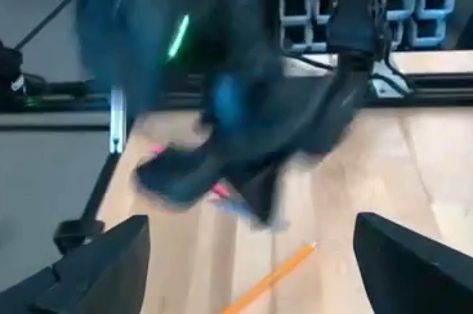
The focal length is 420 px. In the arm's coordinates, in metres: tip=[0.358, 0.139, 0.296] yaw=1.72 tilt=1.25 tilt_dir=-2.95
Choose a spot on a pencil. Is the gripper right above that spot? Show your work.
Pencil: at (290, 265)
Going straight down, the gripper lands: below the picture
Offset right in the picture ≈ 0.039 m
Offset up in the picture ≈ 0.206 m
Picture right, in the arm's axes = (cos(yaw), sin(yaw)) = (cos(1.72), sin(1.72)) = (-0.149, 0.989)
Picture up, in the arm's axes = (-sin(yaw), cos(yaw)) = (-0.989, -0.149)
Move = offset right * picture right + offset up * picture up = 0.039 * (-0.149, 0.989) + 0.206 * (-0.989, -0.149) = (-0.210, 0.008) m
Target = tip + move = (0.358, 0.139) + (-0.210, 0.008) = (0.148, 0.147) m
Distance to move = sqrt((-0.210)^2 + 0.008^2) = 0.210 m
Lined up (within 0.02 m)? 0.210 >= 0.02, so no
